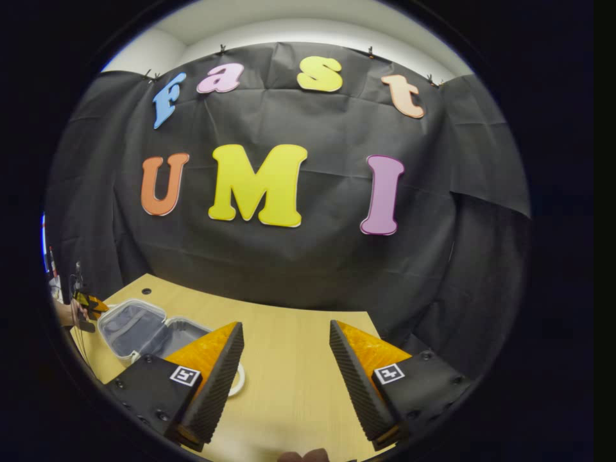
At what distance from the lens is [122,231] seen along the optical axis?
2.523ft

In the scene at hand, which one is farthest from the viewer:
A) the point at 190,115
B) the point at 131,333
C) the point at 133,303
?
the point at 190,115

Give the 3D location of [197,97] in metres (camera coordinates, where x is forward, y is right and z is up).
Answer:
(0.657, -0.508, 0.745)

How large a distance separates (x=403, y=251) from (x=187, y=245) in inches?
35.54

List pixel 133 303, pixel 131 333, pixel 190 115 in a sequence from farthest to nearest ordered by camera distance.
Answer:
1. pixel 190 115
2. pixel 133 303
3. pixel 131 333

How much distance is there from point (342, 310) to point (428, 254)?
18.40 inches

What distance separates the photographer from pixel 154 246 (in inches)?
30.12

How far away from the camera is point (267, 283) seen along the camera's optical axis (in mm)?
764

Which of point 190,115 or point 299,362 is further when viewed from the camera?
point 190,115

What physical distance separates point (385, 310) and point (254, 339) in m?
0.583

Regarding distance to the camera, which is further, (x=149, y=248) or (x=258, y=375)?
(x=149, y=248)

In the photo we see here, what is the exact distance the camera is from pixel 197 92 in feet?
2.130

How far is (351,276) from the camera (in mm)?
757

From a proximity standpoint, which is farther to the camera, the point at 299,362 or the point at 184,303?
the point at 184,303

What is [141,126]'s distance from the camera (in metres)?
0.673

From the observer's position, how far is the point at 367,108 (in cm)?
68.1

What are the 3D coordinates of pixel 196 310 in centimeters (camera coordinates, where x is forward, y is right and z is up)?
(61.5, -40.7, -33.8)

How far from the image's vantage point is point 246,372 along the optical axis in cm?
38.1

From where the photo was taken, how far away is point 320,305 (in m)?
0.781

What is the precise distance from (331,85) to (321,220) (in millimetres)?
694

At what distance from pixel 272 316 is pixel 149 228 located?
737 millimetres

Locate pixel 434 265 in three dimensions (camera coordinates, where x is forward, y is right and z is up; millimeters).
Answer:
(784, 584, -172)

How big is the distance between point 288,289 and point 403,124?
0.931m
